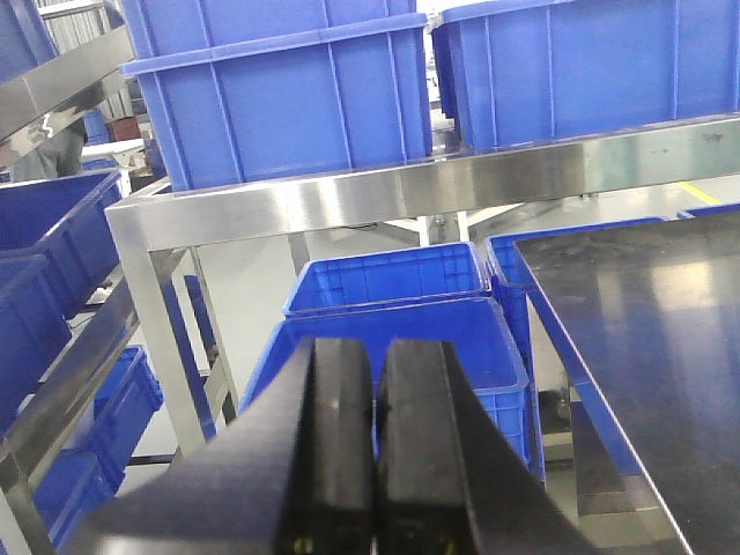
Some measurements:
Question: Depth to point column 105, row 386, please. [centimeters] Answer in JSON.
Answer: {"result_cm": 128.8}

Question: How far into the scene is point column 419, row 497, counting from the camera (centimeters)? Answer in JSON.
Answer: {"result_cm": 7.5}

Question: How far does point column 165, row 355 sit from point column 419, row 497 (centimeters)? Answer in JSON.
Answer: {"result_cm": 67.9}

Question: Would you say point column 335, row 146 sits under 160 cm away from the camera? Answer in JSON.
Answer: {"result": true}

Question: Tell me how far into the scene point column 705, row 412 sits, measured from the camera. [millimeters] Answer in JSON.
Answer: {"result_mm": 333}

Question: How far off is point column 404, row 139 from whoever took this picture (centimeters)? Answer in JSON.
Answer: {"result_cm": 65.1}

